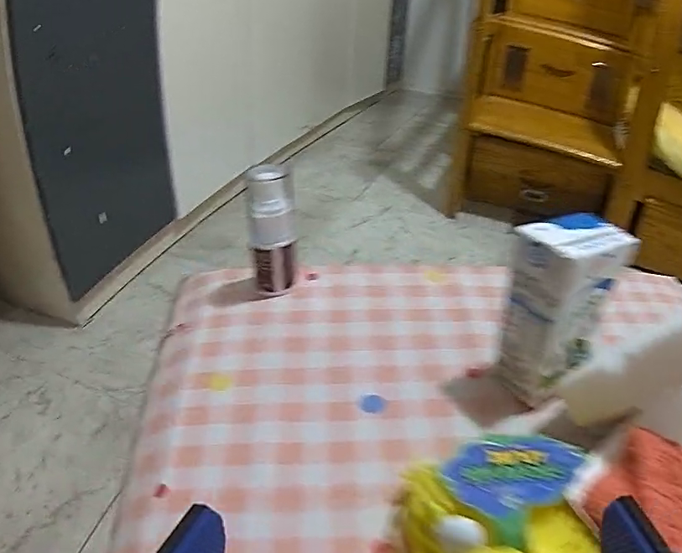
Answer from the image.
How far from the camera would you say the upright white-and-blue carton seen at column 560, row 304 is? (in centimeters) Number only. 25.7
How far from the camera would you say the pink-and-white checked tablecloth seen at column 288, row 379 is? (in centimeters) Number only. 32.1
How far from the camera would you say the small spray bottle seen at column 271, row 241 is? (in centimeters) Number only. 37.4
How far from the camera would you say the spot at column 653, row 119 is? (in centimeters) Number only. 106.3
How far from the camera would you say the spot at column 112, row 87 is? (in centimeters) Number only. 95.6
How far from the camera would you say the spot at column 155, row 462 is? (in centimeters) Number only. 27.2
